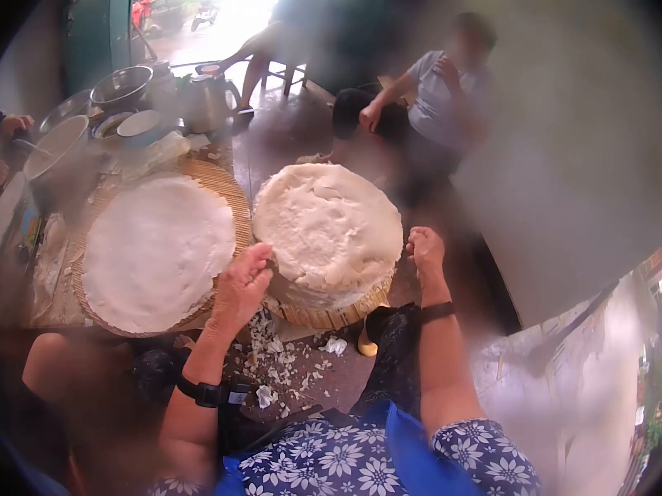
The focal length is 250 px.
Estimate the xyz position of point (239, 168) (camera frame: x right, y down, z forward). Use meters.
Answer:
(-0.469, -0.404, 1.186)

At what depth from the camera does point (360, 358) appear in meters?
0.86

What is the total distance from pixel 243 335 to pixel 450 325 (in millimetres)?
691

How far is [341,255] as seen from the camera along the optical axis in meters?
0.55

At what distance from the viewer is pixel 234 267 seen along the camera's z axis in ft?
1.08

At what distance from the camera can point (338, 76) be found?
183.5cm

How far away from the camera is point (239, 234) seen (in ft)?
1.52

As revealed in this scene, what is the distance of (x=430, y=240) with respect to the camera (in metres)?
0.48

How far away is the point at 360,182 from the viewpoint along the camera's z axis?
661 mm

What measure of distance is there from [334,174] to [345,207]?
10.7 cm

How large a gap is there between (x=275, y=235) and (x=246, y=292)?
0.24 metres

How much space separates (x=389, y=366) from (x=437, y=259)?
0.763ft

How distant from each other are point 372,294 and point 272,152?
1027mm

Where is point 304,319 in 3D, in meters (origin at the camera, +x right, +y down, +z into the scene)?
(-0.066, 0.179, 0.612)

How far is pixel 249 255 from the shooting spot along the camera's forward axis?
1.123 ft

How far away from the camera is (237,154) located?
4.023 ft

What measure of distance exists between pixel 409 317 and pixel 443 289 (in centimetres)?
8.2

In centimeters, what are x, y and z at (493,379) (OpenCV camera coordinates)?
(79.0, 64.7, 92.2)
